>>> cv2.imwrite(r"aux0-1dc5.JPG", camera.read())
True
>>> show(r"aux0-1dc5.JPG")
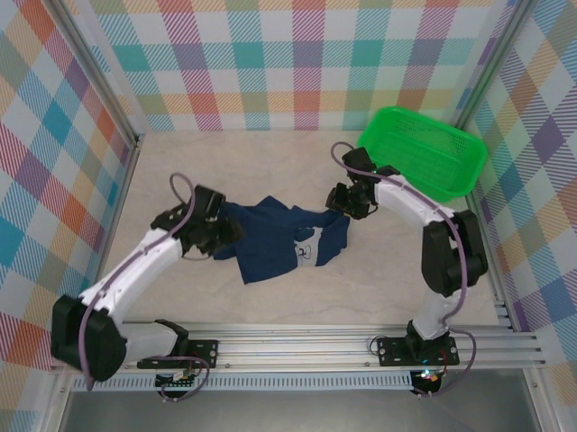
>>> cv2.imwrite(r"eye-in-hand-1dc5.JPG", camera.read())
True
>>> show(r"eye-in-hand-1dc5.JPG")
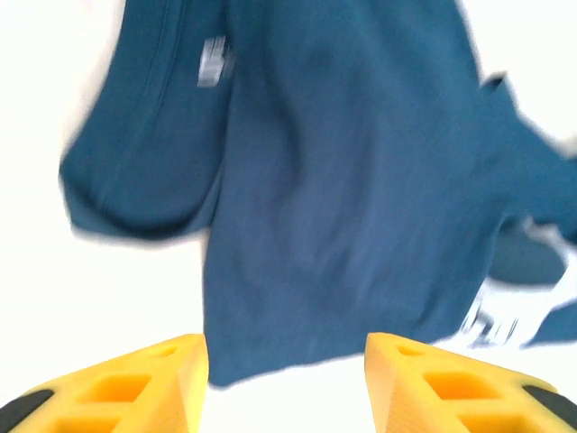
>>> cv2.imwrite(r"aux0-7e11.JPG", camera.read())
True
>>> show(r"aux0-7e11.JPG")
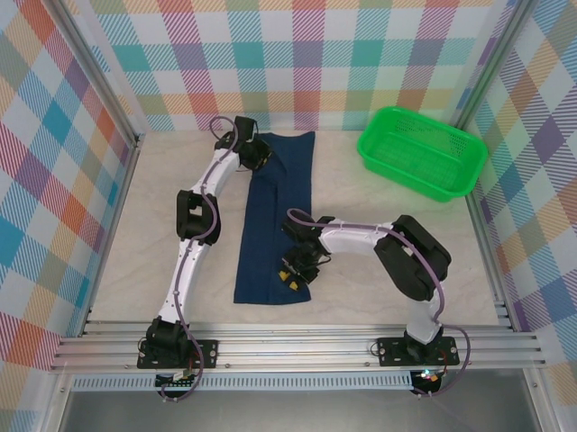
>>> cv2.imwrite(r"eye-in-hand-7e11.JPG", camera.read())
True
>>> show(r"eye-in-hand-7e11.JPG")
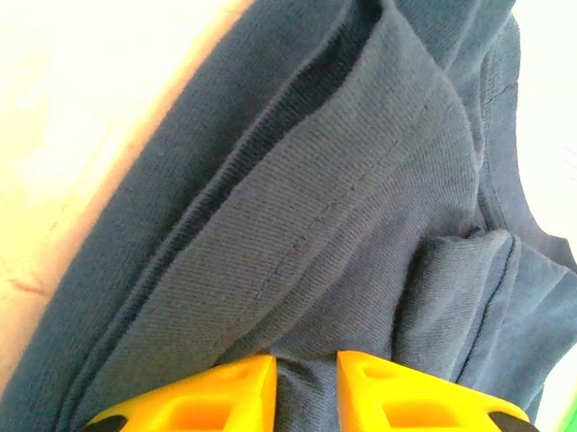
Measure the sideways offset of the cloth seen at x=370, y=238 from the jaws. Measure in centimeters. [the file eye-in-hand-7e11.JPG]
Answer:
Around 1.5 centimetres right.
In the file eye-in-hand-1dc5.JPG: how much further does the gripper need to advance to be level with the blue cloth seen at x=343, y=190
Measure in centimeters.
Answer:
Approximately 11.5 centimetres.
